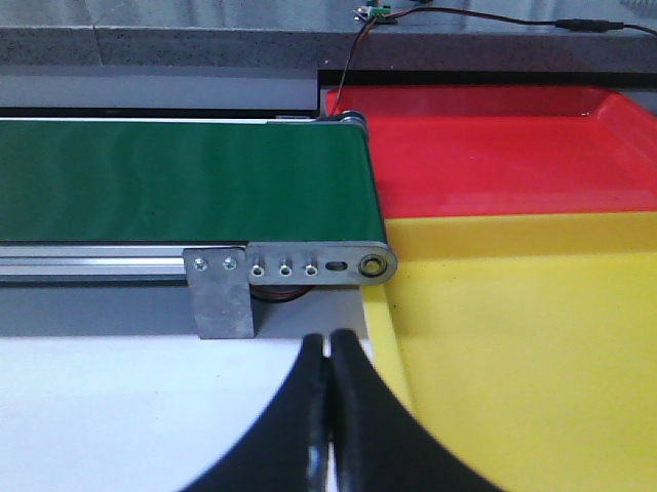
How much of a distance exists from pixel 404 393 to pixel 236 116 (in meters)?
0.409

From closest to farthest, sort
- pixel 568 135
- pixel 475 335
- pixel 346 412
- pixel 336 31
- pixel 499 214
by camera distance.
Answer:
pixel 346 412
pixel 475 335
pixel 499 214
pixel 336 31
pixel 568 135

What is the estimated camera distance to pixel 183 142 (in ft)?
1.177

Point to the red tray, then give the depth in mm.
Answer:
(492,154), 499 mm

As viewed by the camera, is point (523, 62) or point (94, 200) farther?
point (523, 62)

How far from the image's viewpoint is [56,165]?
330mm

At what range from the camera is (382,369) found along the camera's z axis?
0.255 metres

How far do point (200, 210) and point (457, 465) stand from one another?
0.248 meters

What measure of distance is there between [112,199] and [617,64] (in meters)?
0.507

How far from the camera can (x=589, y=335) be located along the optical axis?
31.0cm

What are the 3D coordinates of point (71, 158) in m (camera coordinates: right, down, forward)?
(-0.168, -0.050, 0.338)

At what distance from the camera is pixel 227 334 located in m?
0.302

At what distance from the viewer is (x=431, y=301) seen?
0.330 m

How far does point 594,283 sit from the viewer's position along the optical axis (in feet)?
1.142

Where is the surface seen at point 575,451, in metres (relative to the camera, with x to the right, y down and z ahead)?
(0.122, 0.106, 0.249)

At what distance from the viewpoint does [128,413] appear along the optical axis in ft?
0.868

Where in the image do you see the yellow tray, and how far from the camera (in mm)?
[524,338], 307 mm

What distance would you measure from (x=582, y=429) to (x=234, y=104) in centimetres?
45.2

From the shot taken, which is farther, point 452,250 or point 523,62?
point 523,62
